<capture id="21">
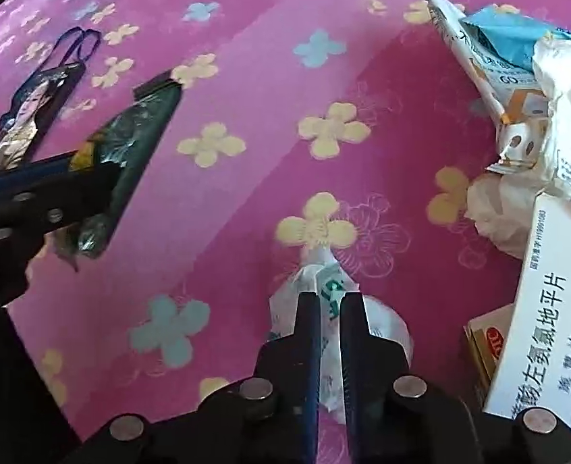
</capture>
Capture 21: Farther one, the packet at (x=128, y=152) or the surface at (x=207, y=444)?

packet at (x=128, y=152)

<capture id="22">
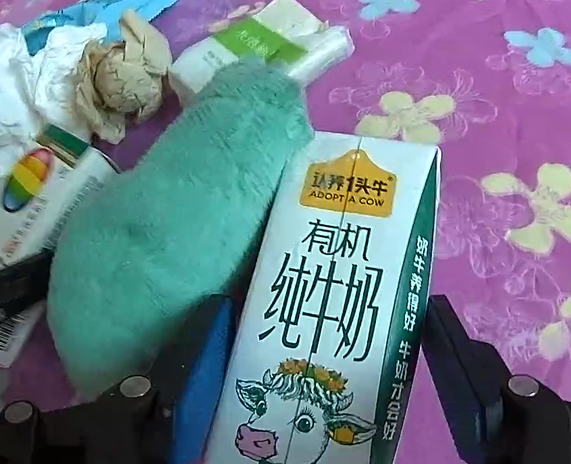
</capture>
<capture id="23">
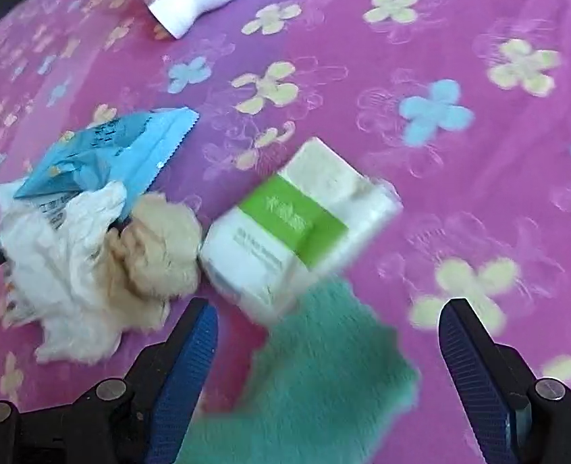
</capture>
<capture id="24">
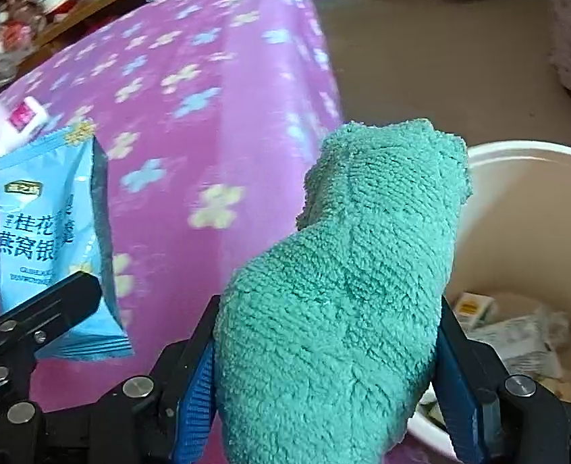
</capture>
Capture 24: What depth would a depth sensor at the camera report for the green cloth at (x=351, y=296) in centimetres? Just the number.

9.7

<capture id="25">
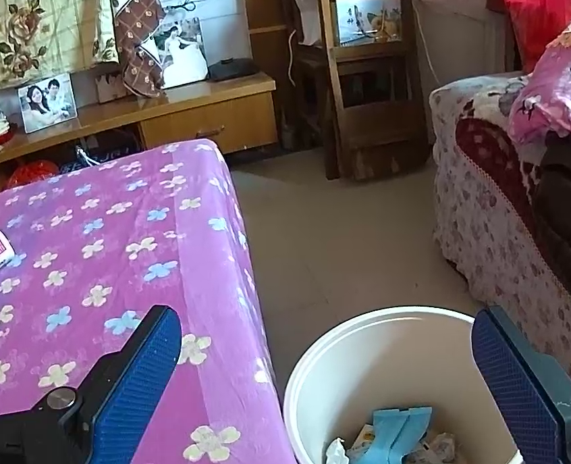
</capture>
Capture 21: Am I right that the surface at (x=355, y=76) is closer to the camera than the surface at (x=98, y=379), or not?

No.

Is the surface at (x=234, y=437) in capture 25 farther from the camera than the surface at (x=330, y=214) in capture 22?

Yes.

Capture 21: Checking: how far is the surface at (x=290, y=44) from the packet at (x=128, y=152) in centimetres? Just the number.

17.7

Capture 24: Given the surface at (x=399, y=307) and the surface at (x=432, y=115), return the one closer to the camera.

surface at (x=399, y=307)

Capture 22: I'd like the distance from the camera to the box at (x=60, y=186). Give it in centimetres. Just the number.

15.3

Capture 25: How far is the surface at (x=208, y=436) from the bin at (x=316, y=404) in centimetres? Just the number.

21.2

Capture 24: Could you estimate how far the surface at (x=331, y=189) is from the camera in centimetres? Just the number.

11.6

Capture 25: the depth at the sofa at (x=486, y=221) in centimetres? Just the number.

80.0

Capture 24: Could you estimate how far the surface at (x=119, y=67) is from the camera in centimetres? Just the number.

53.0

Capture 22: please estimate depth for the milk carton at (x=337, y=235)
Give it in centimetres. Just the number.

11.0

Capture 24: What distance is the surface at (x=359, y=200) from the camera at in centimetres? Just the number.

10.9

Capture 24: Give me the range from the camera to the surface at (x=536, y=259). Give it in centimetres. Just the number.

40.6

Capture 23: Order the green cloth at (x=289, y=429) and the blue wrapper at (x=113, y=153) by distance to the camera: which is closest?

green cloth

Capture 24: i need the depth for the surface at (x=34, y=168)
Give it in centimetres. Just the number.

19.1

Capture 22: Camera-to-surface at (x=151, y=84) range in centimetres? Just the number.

18.1

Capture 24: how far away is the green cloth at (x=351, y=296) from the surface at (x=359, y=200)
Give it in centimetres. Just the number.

2.7

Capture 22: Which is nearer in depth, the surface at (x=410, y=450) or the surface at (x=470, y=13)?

surface at (x=410, y=450)

